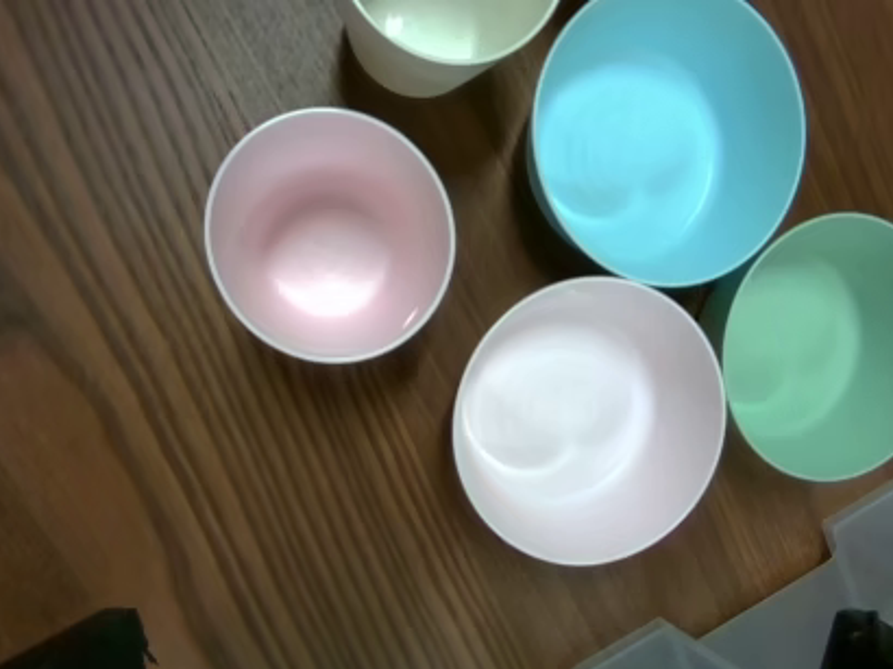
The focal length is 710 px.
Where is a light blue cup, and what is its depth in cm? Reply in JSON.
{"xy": [669, 123], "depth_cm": 32.3}
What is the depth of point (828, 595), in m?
0.36
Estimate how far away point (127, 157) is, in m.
0.27
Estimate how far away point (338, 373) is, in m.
0.31
